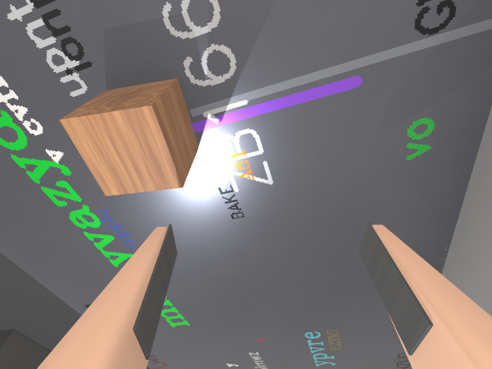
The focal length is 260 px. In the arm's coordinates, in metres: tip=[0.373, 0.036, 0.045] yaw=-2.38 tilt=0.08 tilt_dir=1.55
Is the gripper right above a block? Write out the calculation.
Block: at (135, 137)
Where the gripper would land: (266, 168)
Error right in the image ≈ -0.051 m
Error up in the image ≈ 0.035 m
Image right, in the arm's axes = (cos(yaw), sin(yaw)) = (cos(-2.38), sin(-2.38)) = (-0.724, -0.690)
Image up, in the arm's axes = (-sin(yaw), cos(yaw)) = (0.690, -0.724)
Move = error right × image right + error up × image up = -0.051 × (-0.724, -0.690) + 0.035 × (0.690, -0.724) = (0.061, 0.010) m
Target = tip + move = (0.373, 0.036) + (0.061, 0.010) = (0.434, 0.046) m
Distance to move = √(0.061² + 0.010²) = 0.062 m
Lined up (within 0.02 m)? 0.062 ≥ 0.02, so no
